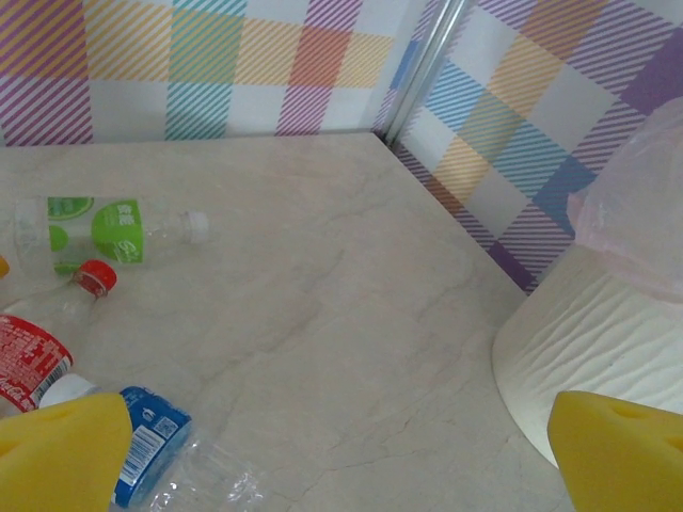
Input: What distance separates the red cap at pixel 97,277 from the camera?
(A) 52.9 centimeters (B) 34.3 centimeters
Output: (B) 34.3 centimeters
Input: Is it the case that the metal corner post at pixel 422,69 is closer to the camera than the spot at pixel 660,278?
(A) No (B) Yes
Output: (A) No
Input: Compute the depth of the blue-labelled bottle at pixel 149,442 in camera coordinates.
(A) 25.7 centimeters (B) 39.2 centimeters
Output: (A) 25.7 centimeters
Input: For this photo, is the spot at pixel 494,292 or the spot at pixel 479,78 closer to the camera?
(A) the spot at pixel 479,78 (B) the spot at pixel 494,292
Output: (B) the spot at pixel 494,292
Input: distance camera the spot at pixel 470,422
(A) 83.5 centimeters (B) 21.2 centimeters (C) 42.1 centimeters
Output: (C) 42.1 centimeters
